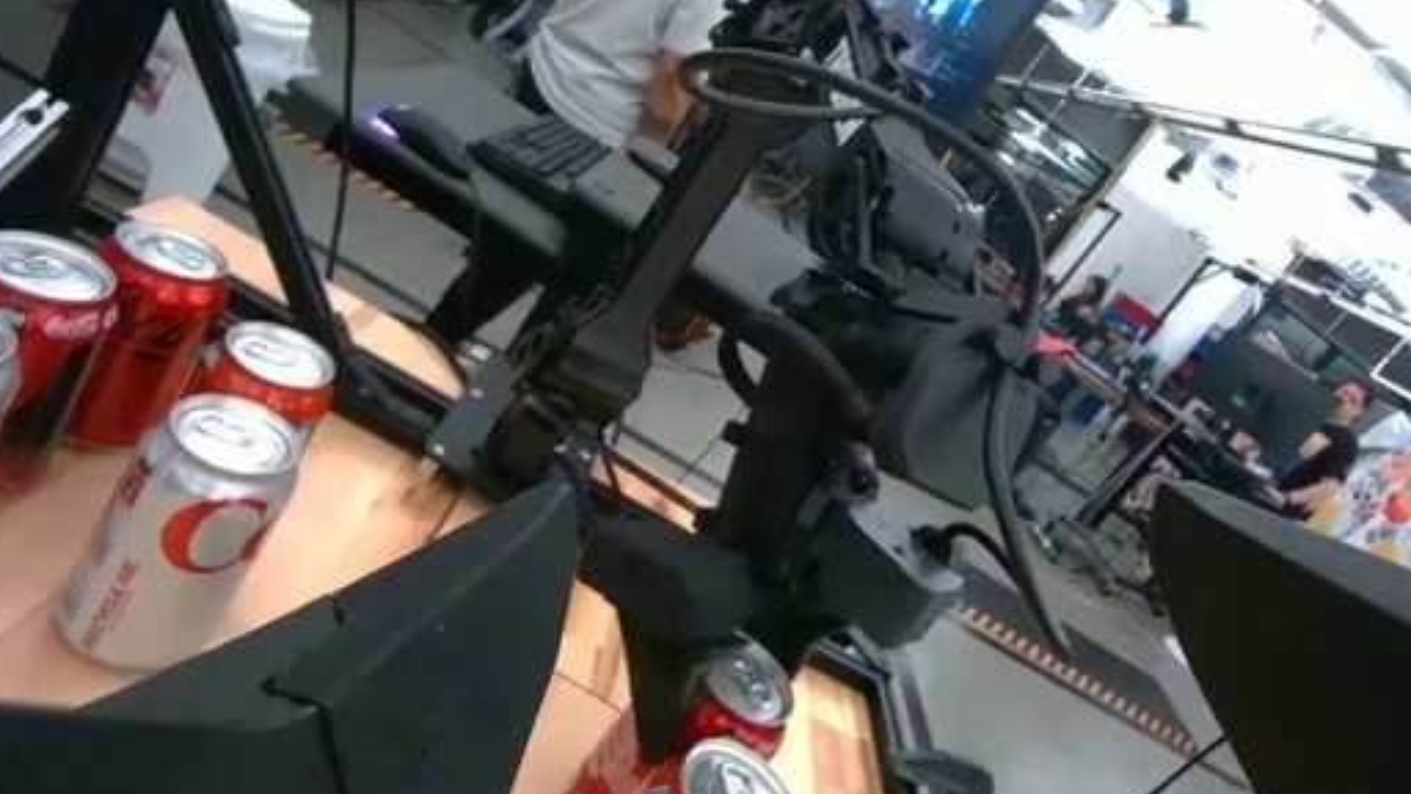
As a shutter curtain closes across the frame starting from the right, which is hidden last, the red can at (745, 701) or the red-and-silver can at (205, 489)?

The red-and-silver can

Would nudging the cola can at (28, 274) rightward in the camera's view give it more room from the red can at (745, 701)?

No

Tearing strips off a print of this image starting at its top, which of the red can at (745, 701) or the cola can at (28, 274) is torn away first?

The cola can

